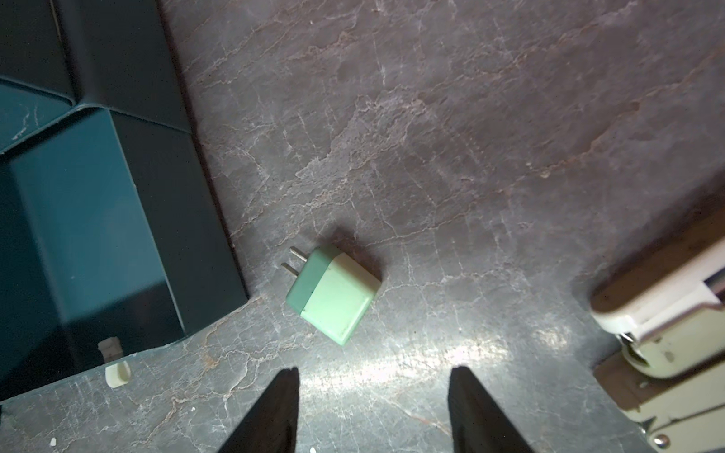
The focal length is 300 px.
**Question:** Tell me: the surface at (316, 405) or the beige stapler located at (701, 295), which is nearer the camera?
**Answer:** beige stapler located at (701, 295)

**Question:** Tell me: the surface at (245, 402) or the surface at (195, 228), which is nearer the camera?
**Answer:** surface at (195, 228)

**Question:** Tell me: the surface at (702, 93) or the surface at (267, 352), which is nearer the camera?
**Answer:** surface at (702, 93)

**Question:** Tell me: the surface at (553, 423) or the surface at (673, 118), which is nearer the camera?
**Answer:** surface at (673, 118)

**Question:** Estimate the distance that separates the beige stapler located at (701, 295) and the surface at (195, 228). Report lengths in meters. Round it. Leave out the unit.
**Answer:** 0.27

